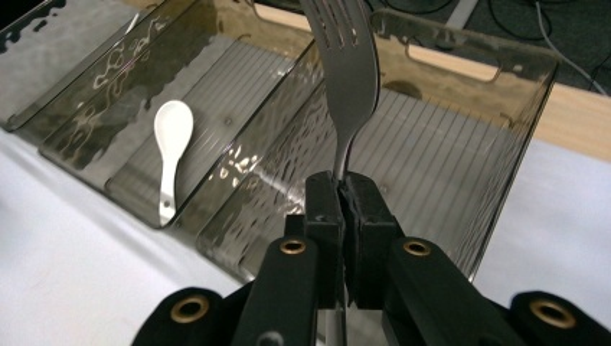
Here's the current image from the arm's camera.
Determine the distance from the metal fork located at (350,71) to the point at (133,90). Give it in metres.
0.331 m

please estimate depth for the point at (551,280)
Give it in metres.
0.228 m

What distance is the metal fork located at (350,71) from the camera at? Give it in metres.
0.093 m

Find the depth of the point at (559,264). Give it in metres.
0.232 m

